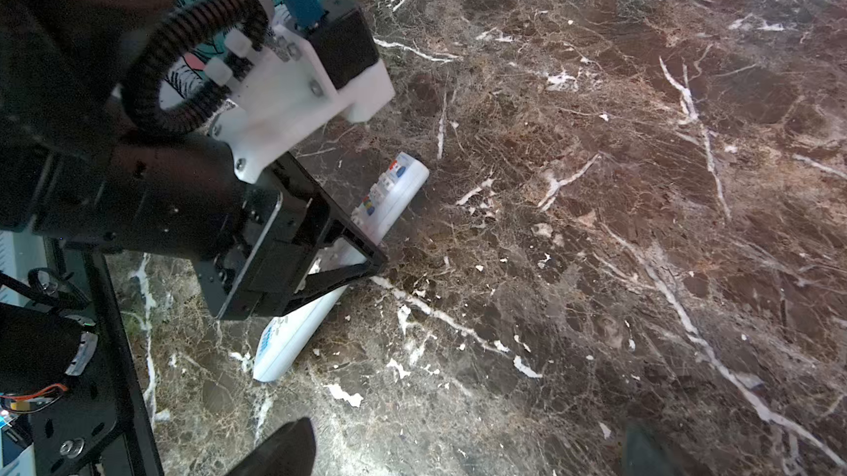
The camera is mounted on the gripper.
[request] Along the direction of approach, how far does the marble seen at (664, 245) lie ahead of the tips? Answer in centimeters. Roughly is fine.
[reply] 16
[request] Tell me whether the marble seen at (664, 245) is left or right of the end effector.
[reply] right
